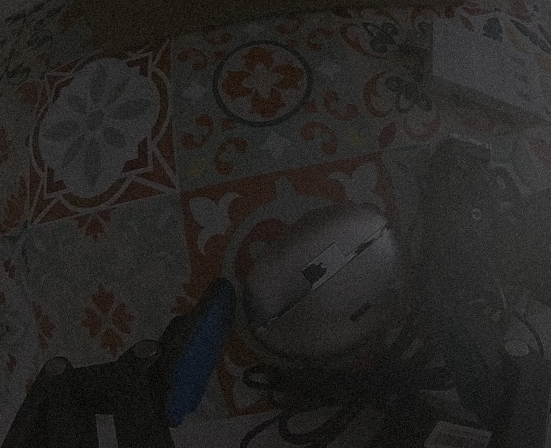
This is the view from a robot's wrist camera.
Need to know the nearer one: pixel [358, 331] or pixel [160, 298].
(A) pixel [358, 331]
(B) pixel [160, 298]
(A)
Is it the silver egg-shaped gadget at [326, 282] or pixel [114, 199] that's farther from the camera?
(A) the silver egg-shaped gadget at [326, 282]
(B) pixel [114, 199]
(B)
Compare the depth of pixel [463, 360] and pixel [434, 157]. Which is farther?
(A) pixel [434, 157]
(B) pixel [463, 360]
(A)
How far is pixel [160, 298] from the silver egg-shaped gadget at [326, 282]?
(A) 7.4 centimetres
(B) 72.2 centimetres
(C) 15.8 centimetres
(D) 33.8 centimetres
(A)
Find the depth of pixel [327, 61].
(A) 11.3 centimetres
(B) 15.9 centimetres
(B)
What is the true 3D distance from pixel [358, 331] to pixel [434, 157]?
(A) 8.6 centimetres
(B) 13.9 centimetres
(A)
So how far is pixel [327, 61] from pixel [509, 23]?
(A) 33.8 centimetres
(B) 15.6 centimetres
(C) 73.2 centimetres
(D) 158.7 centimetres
(B)
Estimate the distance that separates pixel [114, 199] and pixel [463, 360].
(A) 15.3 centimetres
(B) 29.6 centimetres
(A)
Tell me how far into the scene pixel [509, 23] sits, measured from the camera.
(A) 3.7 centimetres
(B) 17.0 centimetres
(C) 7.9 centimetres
(B)
